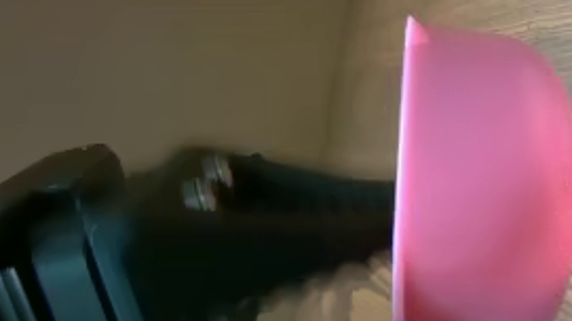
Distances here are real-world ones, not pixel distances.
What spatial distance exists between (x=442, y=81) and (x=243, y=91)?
0.731 metres

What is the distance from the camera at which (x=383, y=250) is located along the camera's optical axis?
0.430 ft

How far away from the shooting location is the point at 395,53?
25.92 inches

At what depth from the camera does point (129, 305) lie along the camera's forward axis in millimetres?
121

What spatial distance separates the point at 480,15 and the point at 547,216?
41.7 cm

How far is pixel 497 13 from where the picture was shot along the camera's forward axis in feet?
1.542

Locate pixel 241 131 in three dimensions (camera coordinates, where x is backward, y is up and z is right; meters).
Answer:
(-0.843, 0.033, -0.048)

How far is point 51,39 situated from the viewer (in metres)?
0.809

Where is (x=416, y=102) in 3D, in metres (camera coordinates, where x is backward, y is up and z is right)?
(-0.113, 0.010, 0.022)

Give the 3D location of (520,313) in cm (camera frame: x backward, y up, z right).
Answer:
(-11.0, -2.6, 3.9)

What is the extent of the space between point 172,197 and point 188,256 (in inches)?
0.44

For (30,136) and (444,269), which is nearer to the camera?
(444,269)

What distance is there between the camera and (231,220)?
125mm

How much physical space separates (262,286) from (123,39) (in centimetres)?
73.0

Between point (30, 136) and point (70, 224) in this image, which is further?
point (30, 136)

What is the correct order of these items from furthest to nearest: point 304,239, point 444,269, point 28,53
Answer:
1. point 28,53
2. point 304,239
3. point 444,269

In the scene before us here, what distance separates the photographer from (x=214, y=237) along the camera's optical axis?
12.3cm

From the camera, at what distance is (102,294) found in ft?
0.398

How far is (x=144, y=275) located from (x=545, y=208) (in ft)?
0.224

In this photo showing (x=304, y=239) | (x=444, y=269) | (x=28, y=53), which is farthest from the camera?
(x=28, y=53)

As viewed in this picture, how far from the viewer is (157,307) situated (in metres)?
0.122

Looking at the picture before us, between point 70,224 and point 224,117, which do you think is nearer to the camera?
point 70,224
